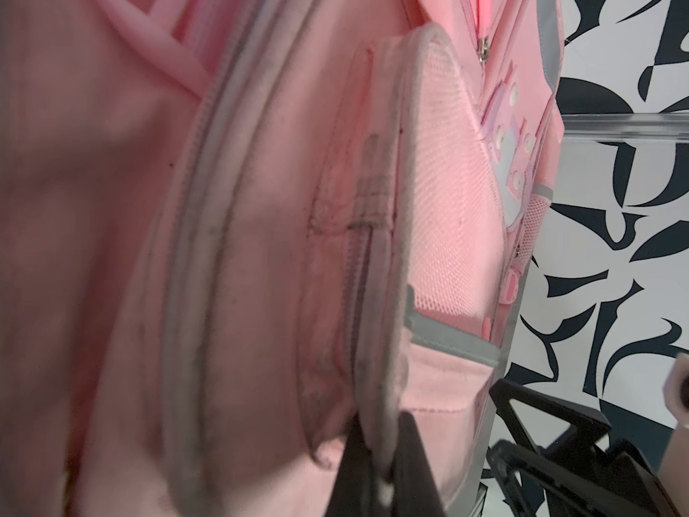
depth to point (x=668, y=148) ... 52.3 cm
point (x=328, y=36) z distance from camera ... 8.2 cm
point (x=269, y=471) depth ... 9.9 cm
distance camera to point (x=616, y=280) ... 55.8 cm
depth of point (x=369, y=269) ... 8.8 cm
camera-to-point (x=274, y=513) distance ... 10.2 cm
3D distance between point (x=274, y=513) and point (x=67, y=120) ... 10.6 cm
